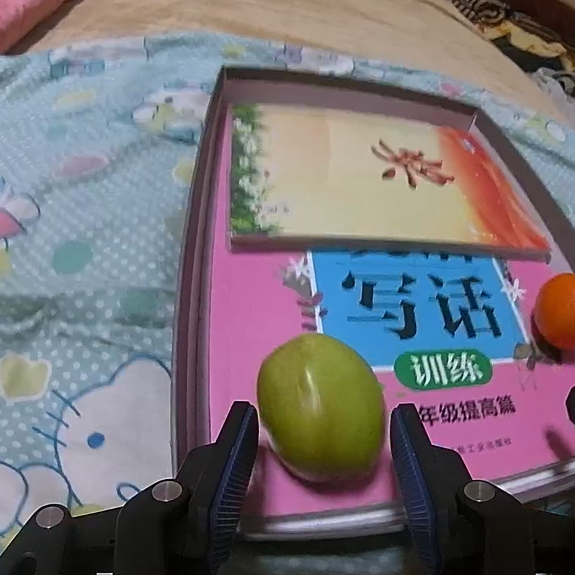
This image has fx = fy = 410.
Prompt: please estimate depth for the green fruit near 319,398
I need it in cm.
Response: The green fruit near 319,398 sits about 10.2 centimetres away.

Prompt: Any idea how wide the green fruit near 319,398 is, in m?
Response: Just about 0.035 metres.

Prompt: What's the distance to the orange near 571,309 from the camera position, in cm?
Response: Roughly 17.8 centimetres.

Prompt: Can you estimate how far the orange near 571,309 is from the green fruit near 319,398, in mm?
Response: Around 148 millimetres, point to point.

